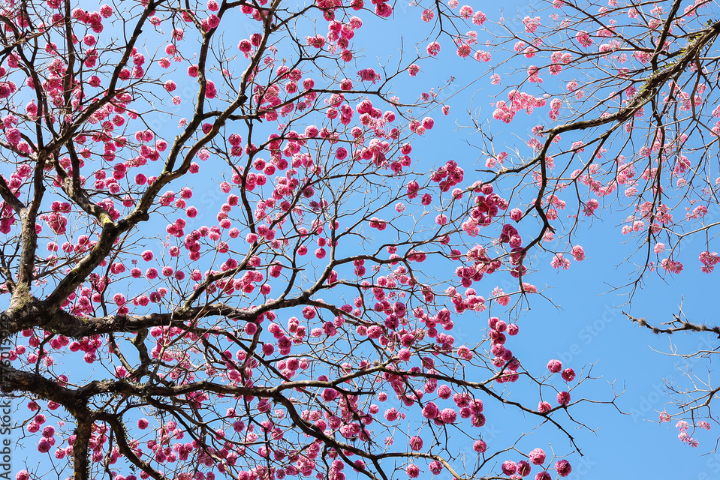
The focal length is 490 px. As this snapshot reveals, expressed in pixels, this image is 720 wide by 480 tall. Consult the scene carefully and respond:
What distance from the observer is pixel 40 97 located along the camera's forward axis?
4.71 meters

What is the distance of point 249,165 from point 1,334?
284 cm

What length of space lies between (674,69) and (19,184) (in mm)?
6782

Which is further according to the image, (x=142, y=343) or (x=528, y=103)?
(x=528, y=103)

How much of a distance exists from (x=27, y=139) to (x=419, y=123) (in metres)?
4.35

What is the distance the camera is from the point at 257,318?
512cm

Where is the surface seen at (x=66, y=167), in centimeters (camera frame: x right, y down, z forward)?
(-380, -94, 643)

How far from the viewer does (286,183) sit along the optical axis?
6.55 m

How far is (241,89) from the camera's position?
4759 mm

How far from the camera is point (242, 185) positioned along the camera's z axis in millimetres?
5744

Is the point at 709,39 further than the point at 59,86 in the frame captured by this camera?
No

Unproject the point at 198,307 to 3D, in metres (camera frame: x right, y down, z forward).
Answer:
(-1.51, 0.63, 4.62)

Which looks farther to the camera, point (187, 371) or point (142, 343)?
point (142, 343)

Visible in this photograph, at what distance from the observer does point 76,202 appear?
4978 mm

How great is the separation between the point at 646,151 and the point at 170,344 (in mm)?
4316

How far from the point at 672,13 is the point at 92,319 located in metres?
5.41

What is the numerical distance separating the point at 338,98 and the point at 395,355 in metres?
3.03

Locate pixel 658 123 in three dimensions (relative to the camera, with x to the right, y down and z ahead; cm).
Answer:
(252, -98, 415)

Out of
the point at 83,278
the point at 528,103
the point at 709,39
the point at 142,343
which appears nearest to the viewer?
the point at 709,39

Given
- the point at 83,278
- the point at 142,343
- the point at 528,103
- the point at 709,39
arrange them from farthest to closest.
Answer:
the point at 528,103, the point at 142,343, the point at 83,278, the point at 709,39

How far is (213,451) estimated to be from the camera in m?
4.98

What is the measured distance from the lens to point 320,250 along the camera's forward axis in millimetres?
6622

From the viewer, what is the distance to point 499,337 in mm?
5329
